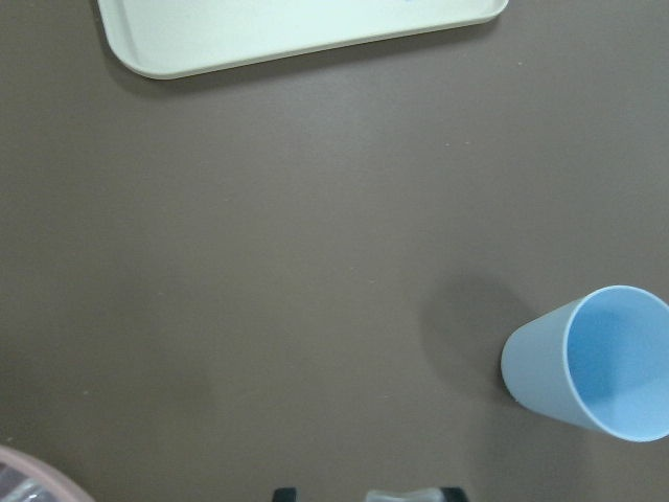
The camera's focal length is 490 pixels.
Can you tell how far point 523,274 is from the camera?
Approx. 0.338 m.

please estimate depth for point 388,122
Approx. 0.350 m.

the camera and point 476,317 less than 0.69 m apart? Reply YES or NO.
YES.

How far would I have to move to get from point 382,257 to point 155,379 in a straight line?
Approx. 0.157 m.

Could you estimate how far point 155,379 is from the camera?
Approx. 0.278 m.

